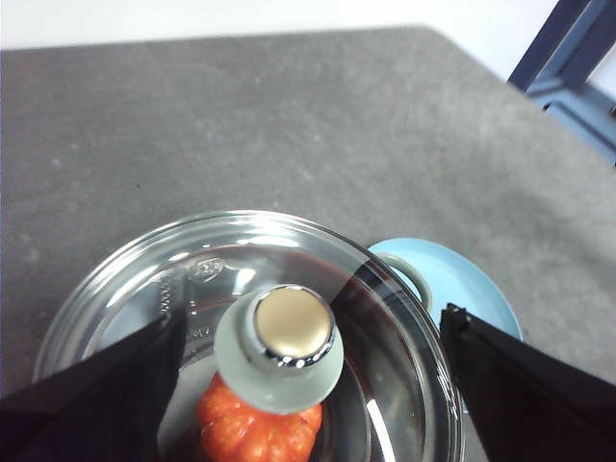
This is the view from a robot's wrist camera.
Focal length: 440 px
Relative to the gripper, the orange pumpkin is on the left.
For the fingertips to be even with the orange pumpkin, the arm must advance 7.9 centimeters.
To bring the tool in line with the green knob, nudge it left.
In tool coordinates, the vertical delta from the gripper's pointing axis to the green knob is 5.3 centimeters down.
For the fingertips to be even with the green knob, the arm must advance 6.1 centimeters.
